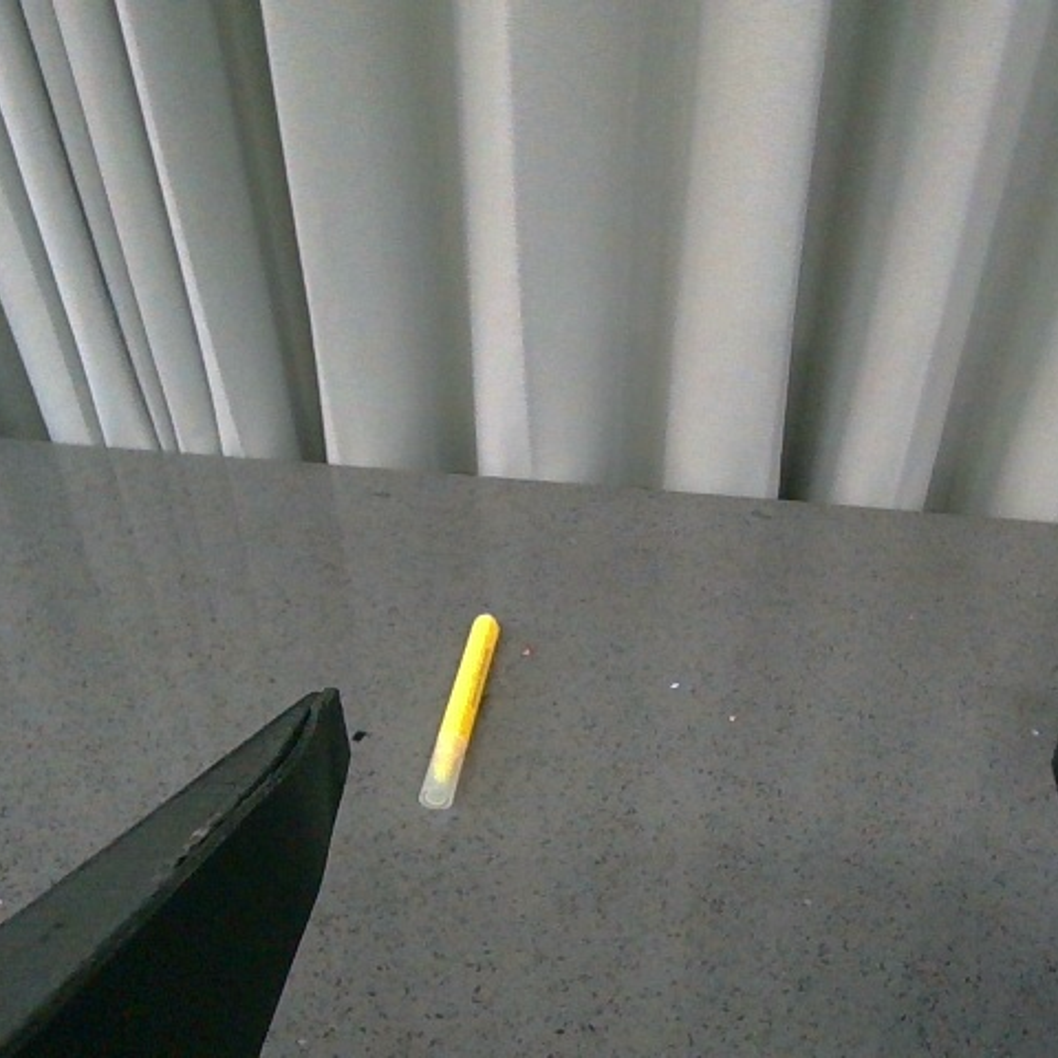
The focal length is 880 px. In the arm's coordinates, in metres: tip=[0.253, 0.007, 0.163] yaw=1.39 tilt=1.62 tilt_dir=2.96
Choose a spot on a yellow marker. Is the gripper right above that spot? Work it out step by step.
Yellow marker: pixel (461, 706)
Going straight down, the gripper lands: below the picture
Gap right in the picture ≈ -0.077 m
Gap up in the picture ≈ 0.275 m
Picture right, in the arm's axes = (cos(yaw), sin(yaw)) = (cos(1.39), sin(1.39)) = (0.180, 0.984)
Picture up, in the arm's axes = (-sin(yaw), cos(yaw)) = (-0.984, 0.180)
Move = gap right · picture right + gap up · picture up = -0.077 · (0.180, 0.984) + 0.275 · (-0.984, 0.180) = (-0.284, -0.026) m
New position = tip + move = (0.253, 0.007) + (-0.284, -0.026) = (-0.031, -0.019) m
Length of the move = √((-0.284)² + (-0.026)²) = 0.285 m
Lined up (within 0.02 m)? 0.285 ≥ 0.02, so no
